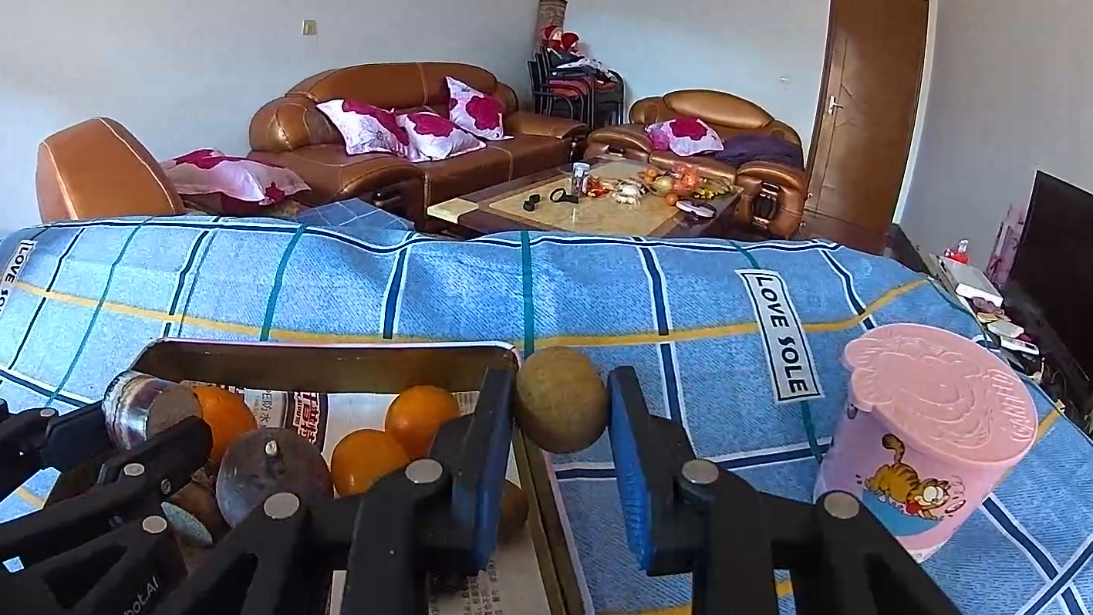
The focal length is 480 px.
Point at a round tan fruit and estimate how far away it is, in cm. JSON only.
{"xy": [560, 407], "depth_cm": 10.8}
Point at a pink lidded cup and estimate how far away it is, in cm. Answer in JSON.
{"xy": [929, 434], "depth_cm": 12.5}
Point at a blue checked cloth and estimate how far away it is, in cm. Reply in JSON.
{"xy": [703, 344], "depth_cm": 26.2}
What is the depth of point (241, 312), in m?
0.241
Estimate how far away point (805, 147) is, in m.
3.542
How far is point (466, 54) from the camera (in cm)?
337.8
